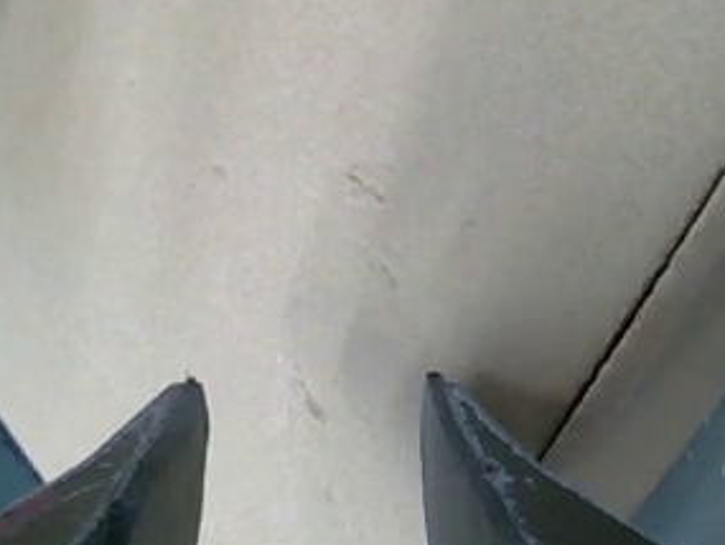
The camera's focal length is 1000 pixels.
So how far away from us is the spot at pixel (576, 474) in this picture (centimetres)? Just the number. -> 15.0
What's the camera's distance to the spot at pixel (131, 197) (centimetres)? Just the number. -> 20.4
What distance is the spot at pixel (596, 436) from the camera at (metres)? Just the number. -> 0.145
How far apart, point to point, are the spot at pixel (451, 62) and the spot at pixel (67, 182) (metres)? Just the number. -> 0.111
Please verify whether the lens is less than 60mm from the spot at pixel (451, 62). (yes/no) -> No.
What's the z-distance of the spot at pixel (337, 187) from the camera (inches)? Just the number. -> 6.4
